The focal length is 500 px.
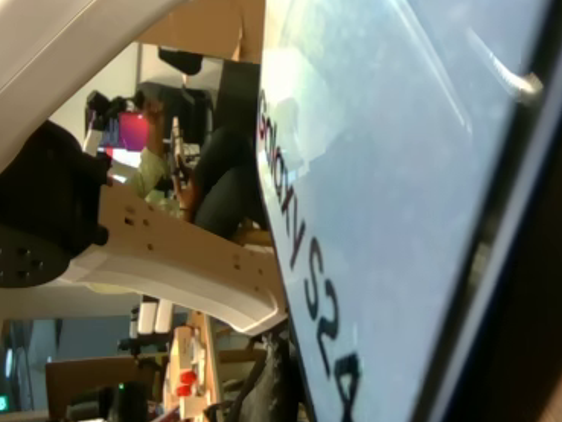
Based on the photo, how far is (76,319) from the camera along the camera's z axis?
3968mm

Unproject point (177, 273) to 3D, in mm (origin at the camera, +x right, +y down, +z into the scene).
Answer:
(-74, 45, 367)

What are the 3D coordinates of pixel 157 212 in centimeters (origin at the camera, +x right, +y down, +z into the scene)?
(-8.8, 0.1, 36.7)

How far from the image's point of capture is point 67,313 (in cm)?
396.1

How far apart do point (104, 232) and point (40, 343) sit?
401.0 centimetres

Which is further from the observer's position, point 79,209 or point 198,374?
point 198,374

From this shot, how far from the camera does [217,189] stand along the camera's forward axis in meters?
1.75

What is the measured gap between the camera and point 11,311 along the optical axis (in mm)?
3875

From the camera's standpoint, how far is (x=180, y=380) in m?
1.79

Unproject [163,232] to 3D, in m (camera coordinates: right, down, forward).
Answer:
(-0.083, 0.015, 0.363)

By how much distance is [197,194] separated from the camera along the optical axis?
193.5 centimetres

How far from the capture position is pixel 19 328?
12.611 ft

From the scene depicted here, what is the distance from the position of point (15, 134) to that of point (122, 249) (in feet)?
0.35

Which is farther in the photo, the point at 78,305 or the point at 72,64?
the point at 78,305

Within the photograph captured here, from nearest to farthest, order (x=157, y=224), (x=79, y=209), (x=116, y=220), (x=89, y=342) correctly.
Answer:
(x=79, y=209)
(x=116, y=220)
(x=157, y=224)
(x=89, y=342)

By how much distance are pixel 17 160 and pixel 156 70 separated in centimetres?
337.6

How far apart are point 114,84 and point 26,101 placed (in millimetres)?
3437

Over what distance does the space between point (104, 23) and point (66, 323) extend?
4.13 metres

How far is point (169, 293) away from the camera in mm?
380

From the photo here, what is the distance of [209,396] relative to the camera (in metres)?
1.54

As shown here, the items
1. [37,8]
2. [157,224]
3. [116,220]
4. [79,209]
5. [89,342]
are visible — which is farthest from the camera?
[89,342]

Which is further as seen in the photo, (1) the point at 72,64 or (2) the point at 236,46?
(2) the point at 236,46

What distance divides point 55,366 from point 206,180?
2.16 metres
